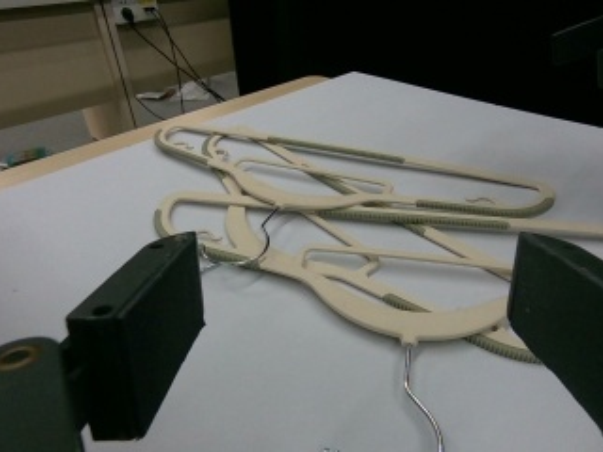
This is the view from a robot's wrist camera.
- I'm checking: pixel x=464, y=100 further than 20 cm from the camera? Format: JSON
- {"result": true}
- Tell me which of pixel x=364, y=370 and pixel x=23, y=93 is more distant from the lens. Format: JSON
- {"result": "pixel x=23, y=93"}
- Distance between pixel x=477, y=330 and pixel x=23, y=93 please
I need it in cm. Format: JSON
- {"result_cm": 163.4}
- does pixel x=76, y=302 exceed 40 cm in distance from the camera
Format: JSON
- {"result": false}
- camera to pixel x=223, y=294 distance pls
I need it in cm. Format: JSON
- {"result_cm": 26.9}
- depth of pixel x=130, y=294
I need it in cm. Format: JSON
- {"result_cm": 7.1}
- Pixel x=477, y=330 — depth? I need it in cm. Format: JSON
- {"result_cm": 23.2}
